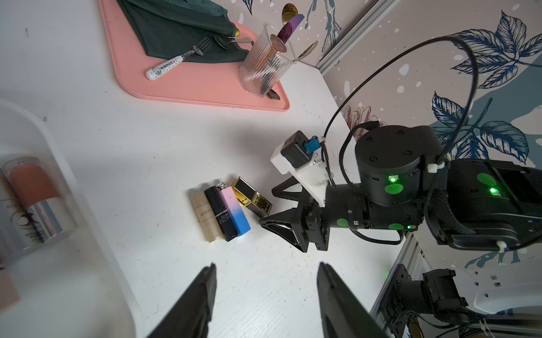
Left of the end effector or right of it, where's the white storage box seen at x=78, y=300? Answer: The answer is left.
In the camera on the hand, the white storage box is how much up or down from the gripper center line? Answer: Approximately 8.7 centimeters down.
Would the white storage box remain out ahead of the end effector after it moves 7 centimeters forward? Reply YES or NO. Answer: NO.
